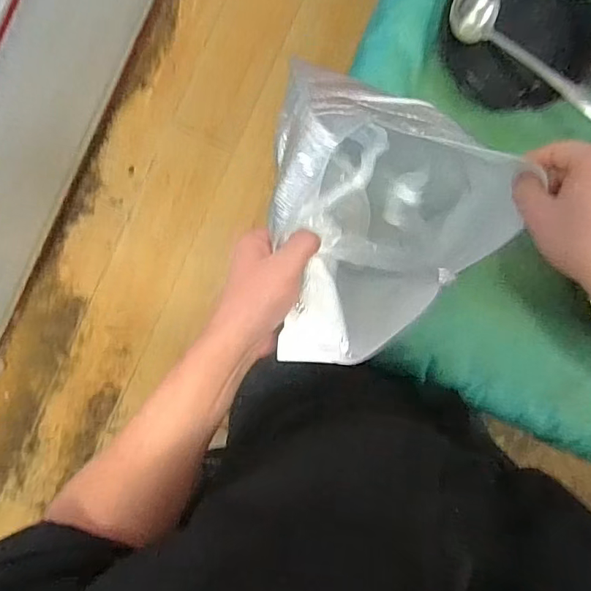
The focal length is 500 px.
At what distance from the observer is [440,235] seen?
1.642 ft

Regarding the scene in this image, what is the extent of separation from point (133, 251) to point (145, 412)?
1260 millimetres

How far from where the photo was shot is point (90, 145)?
1.479m

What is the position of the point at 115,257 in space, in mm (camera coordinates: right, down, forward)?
(-563, -120, 1552)

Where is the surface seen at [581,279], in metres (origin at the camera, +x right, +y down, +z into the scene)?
(0.203, -0.012, 0.352)

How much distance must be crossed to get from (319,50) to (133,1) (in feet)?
1.736

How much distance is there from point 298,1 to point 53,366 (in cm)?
136.0

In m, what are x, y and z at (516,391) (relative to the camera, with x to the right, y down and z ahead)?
(0.308, 0.134, 0.691)

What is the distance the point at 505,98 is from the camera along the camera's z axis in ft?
2.324

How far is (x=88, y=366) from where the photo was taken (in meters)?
1.594

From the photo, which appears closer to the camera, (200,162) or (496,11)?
(496,11)

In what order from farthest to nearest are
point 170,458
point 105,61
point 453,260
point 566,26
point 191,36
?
point 191,36
point 105,61
point 566,26
point 453,260
point 170,458

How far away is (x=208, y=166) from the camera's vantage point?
1.521 metres

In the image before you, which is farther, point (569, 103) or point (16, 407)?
point (16, 407)

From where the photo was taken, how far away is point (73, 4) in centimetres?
107.5

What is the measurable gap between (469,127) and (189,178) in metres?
0.998

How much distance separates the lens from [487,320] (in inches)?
25.88

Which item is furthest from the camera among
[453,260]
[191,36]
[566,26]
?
[191,36]

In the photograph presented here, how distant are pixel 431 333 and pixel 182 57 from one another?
1.238 metres

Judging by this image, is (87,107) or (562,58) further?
(87,107)

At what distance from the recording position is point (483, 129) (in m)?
0.723

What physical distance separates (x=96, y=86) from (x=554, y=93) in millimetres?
1126

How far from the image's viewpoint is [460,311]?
65.7cm
